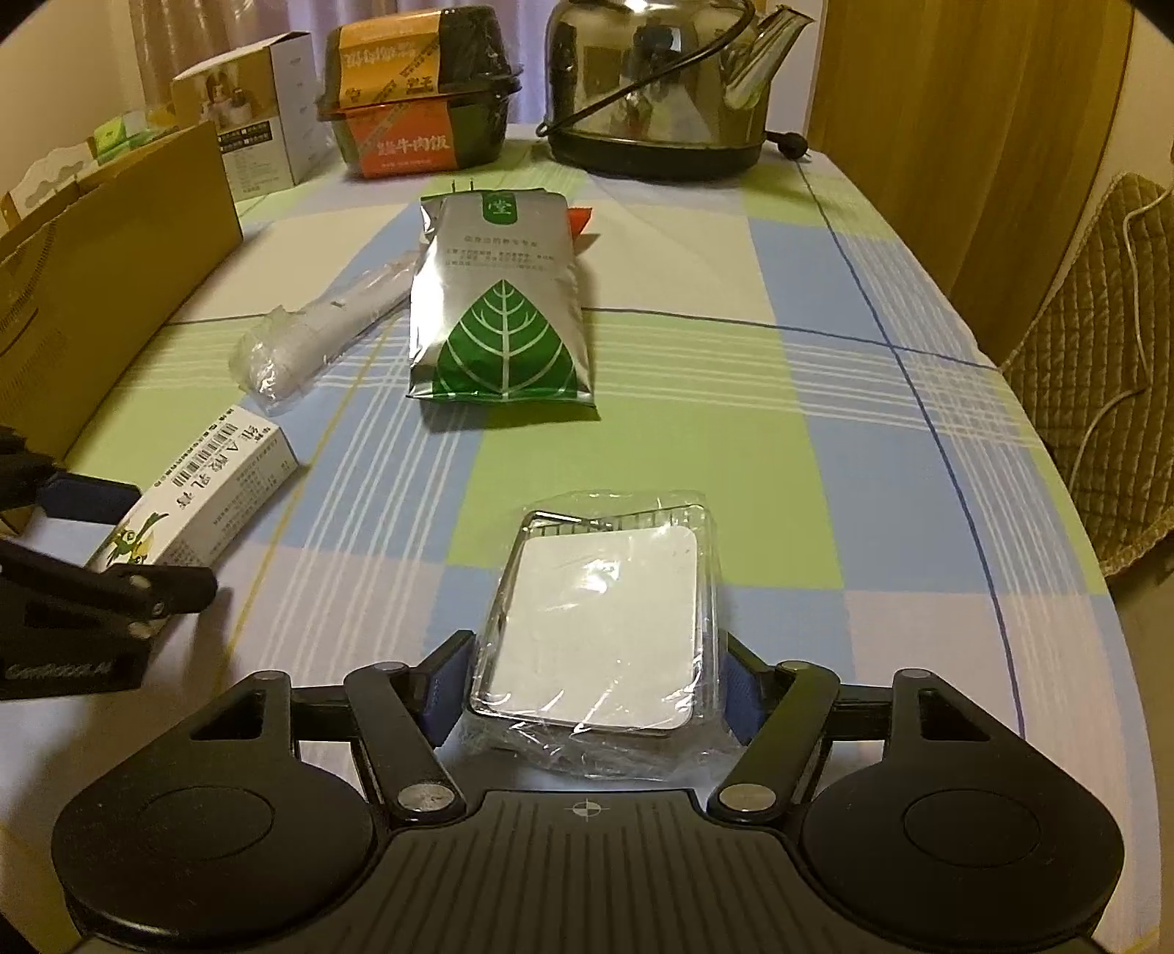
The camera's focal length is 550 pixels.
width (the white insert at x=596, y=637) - 2 inches.
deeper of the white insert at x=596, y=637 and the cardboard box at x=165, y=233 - The cardboard box.
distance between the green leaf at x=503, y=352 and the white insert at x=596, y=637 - 6 inches.
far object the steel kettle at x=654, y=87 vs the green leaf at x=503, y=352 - The steel kettle.
